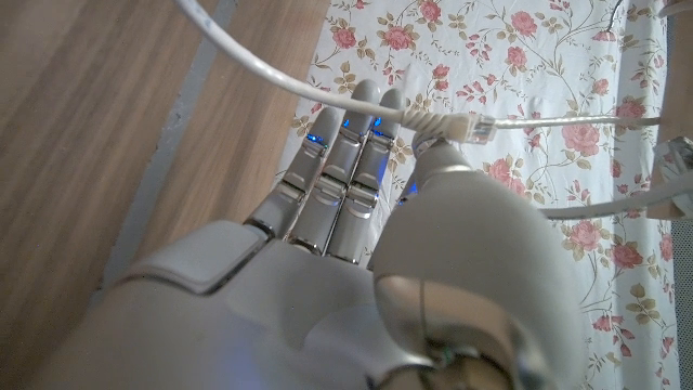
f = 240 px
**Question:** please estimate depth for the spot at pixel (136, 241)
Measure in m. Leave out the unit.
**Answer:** 0.153

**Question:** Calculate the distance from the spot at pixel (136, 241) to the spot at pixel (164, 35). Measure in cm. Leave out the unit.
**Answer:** 11.5

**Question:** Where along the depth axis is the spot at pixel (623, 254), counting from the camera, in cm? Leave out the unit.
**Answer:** 49.6

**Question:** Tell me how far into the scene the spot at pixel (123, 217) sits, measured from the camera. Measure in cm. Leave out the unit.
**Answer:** 13.9

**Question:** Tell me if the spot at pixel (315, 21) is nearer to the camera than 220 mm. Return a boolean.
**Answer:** false

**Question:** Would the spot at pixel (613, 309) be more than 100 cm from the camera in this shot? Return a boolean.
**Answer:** false

